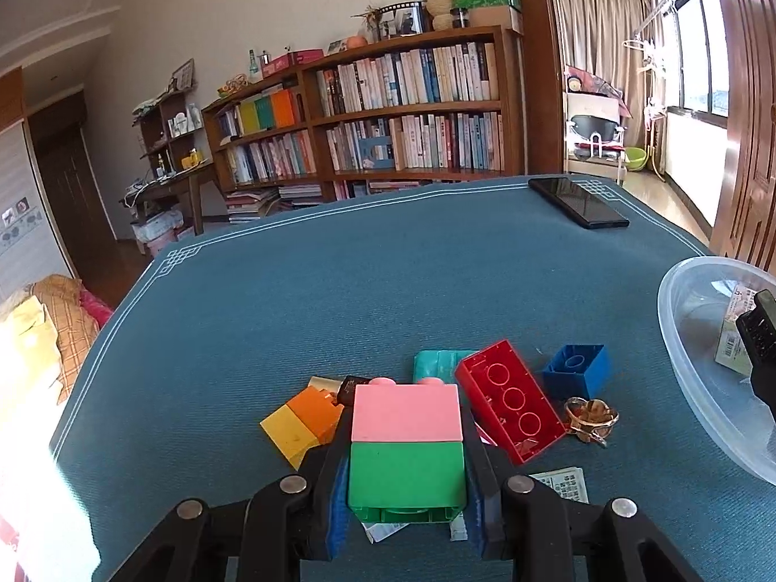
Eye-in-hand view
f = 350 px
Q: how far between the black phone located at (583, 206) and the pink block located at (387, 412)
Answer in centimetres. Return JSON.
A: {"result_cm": 42.0}
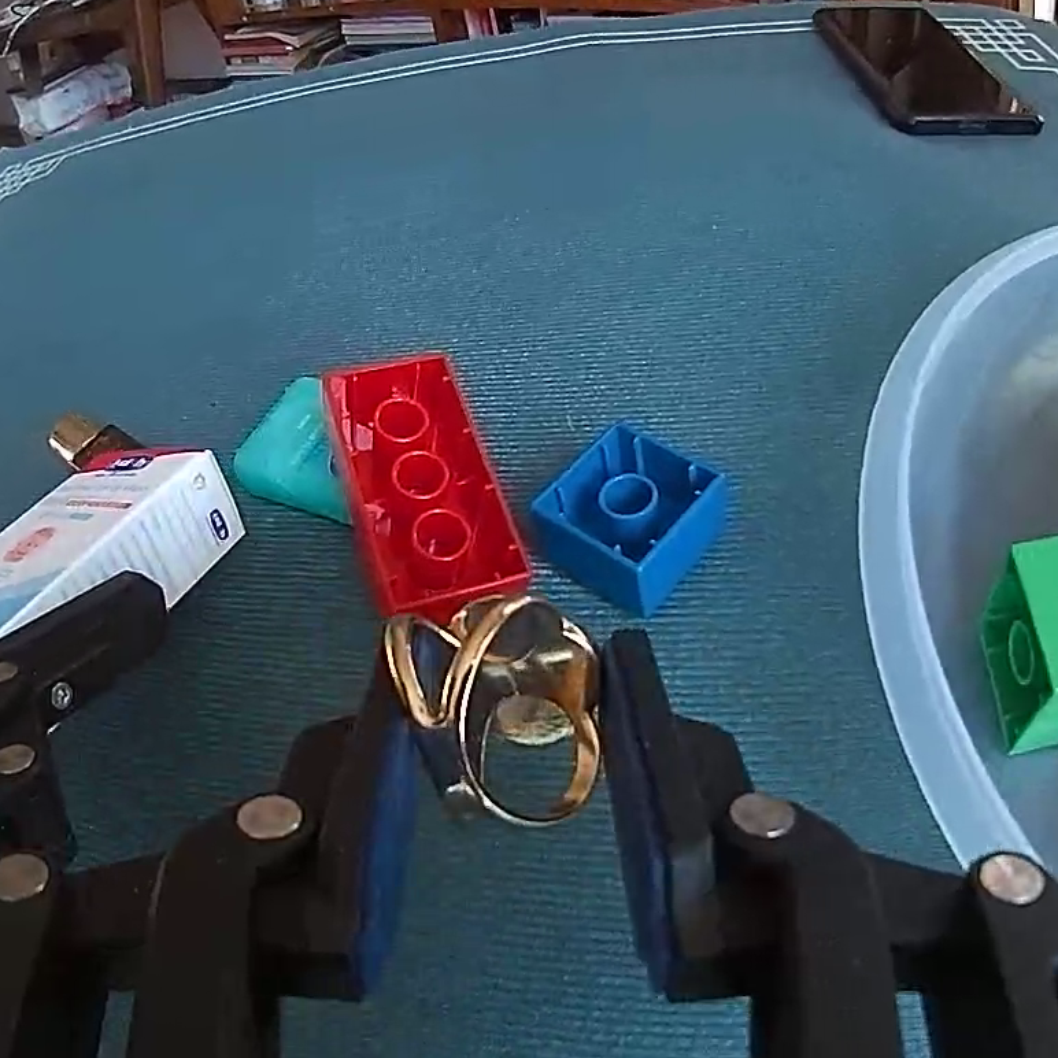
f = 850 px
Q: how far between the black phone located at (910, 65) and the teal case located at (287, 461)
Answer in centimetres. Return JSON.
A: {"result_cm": 35.3}
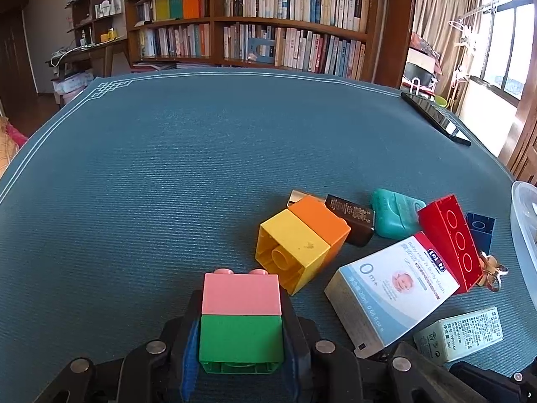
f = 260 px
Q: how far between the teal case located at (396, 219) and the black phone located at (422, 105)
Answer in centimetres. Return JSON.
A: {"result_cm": 38.6}
